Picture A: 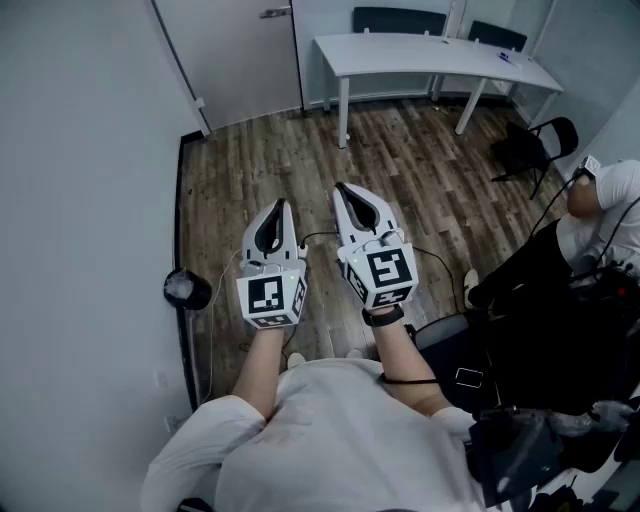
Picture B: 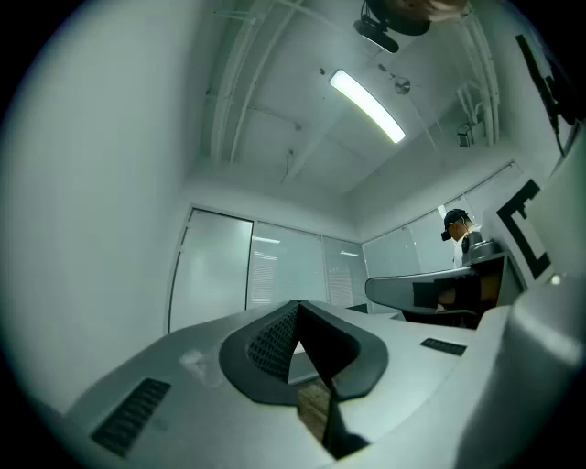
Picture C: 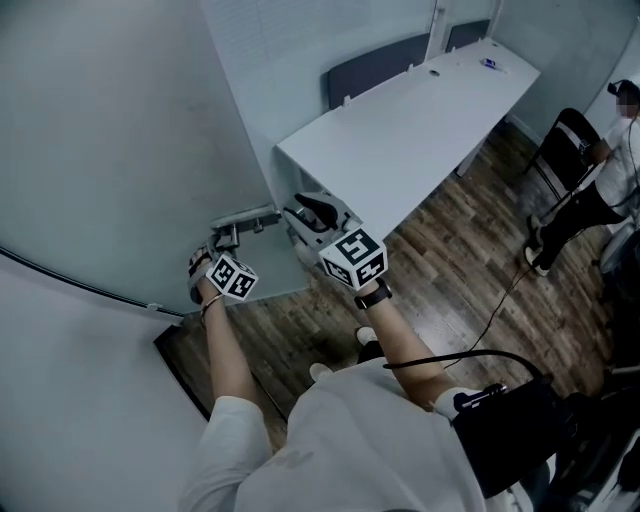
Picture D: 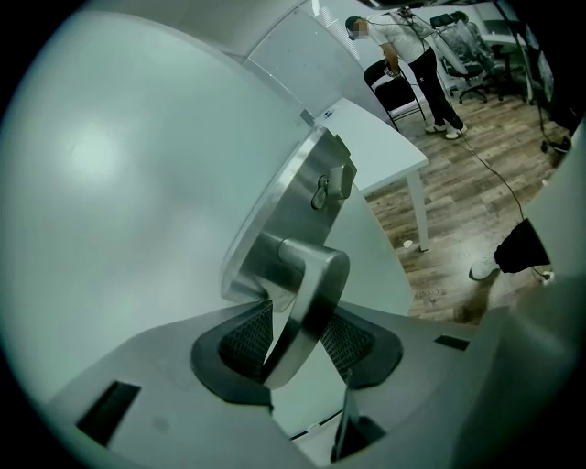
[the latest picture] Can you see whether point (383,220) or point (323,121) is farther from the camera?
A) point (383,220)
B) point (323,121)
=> B
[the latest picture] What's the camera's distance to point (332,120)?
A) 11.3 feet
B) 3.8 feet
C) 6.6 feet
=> B
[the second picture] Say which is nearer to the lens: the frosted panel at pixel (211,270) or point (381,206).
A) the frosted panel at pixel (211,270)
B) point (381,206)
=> A
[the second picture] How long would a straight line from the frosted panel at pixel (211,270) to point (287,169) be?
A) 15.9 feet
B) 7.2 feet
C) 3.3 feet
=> B
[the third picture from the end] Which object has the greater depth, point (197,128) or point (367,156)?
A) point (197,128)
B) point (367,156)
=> B
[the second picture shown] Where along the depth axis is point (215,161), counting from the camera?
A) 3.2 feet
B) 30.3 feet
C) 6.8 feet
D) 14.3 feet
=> C
